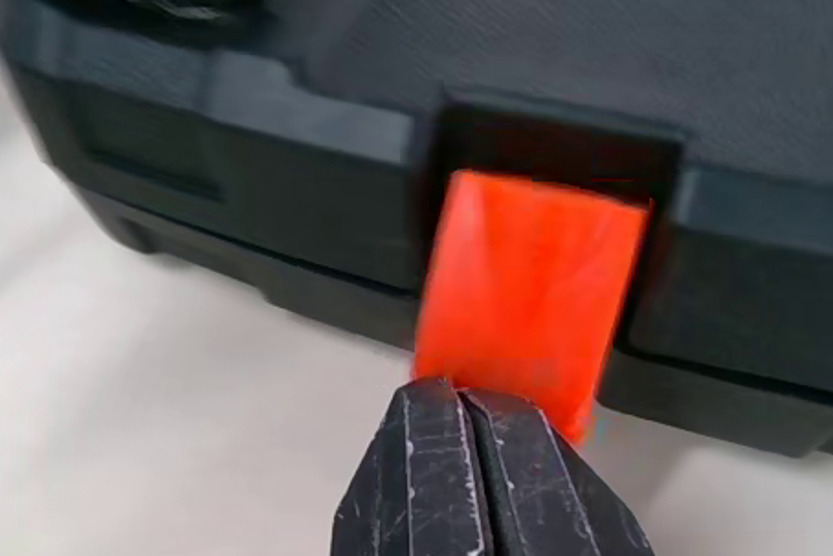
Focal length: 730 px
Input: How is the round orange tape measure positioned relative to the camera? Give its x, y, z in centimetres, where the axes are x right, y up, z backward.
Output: (1.7, 1.7, -9.8)
